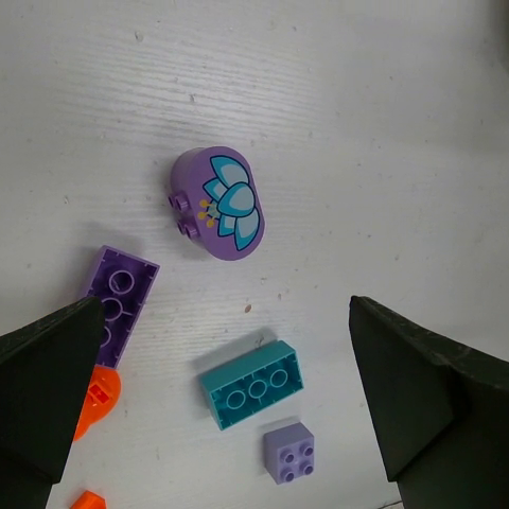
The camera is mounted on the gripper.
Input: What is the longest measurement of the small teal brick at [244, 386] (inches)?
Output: 2.5 in or so.
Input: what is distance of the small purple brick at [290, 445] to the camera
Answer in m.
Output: About 0.296 m from the camera.
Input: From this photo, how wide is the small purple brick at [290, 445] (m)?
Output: About 0.038 m, judging by the image.
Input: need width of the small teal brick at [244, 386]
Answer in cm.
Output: Looks like 3.8 cm.
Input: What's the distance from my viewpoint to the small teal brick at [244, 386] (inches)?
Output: I'd estimate 10.6 in.
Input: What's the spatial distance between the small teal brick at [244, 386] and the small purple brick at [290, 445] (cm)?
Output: 6.6 cm or so.
